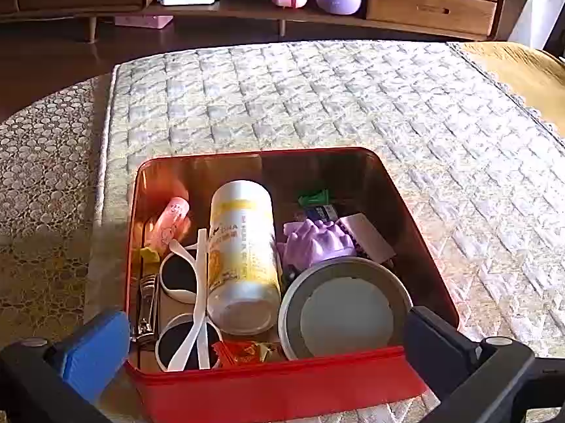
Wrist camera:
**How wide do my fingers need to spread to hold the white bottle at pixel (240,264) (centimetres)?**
4.1

